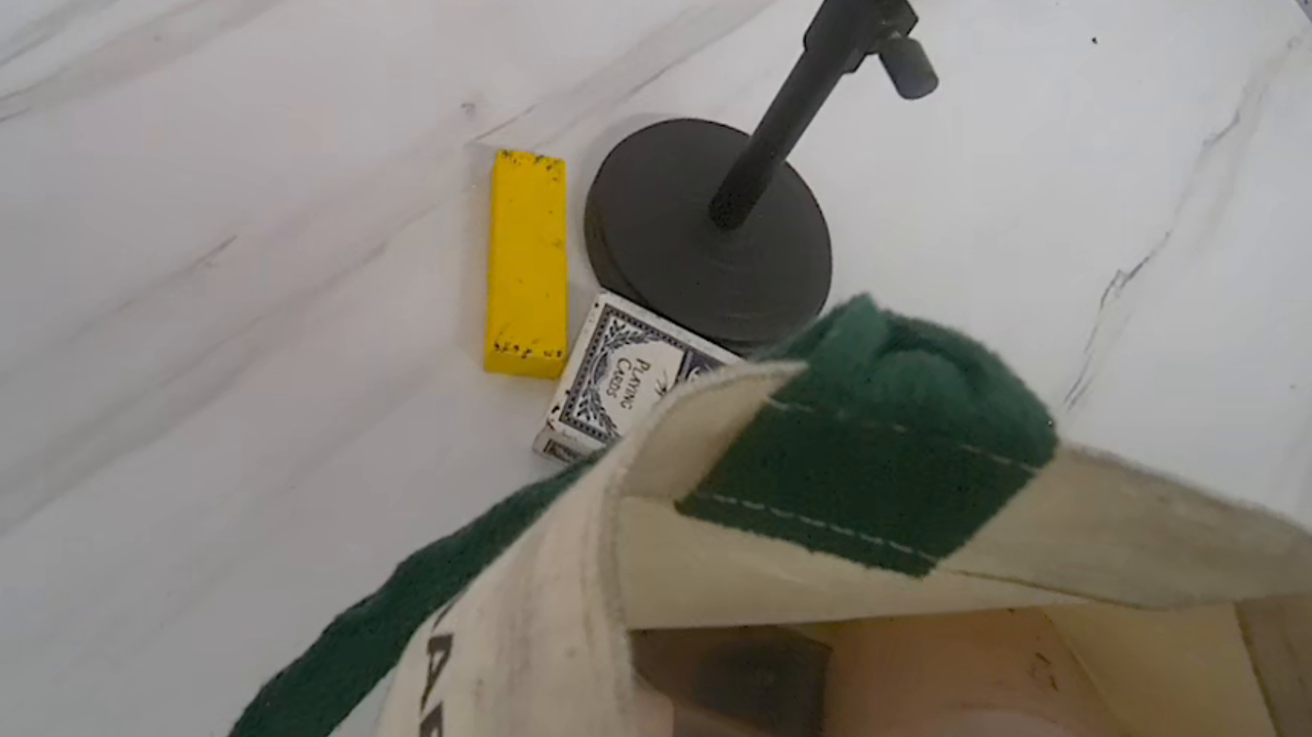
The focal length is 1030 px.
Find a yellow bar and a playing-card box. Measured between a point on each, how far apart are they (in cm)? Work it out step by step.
Yellow bar: at (526, 261), depth ~ 39.9 cm
Playing-card box: at (617, 378), depth ~ 38.2 cm
Difference across the image ~ 5.5 cm
Depth difference = 39.9 - 38.2 = 1.7 cm
Straight-line distance = sqrt(difference across the image**2 + depth difference**2) = sqrt(5.5**2 + 1.7**2) = 5.8 cm
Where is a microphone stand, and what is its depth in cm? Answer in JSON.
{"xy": [713, 227], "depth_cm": 42.8}
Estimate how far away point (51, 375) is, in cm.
34.1
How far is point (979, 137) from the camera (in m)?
0.532
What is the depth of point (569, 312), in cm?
39.5
